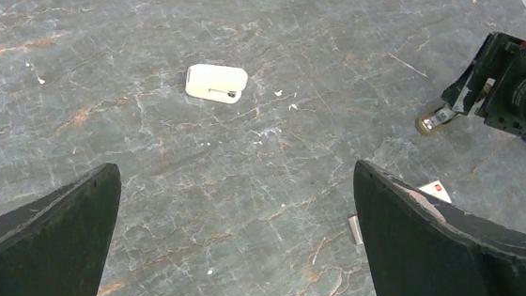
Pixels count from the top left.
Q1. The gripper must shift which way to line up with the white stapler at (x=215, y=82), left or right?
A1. left

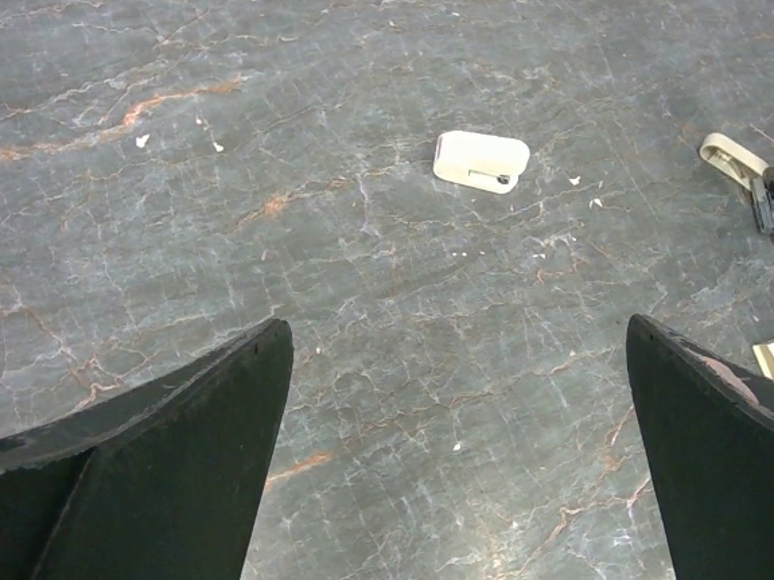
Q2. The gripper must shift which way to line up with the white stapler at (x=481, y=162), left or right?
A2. right

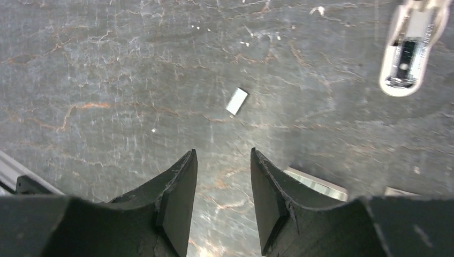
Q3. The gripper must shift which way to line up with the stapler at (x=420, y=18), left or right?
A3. right

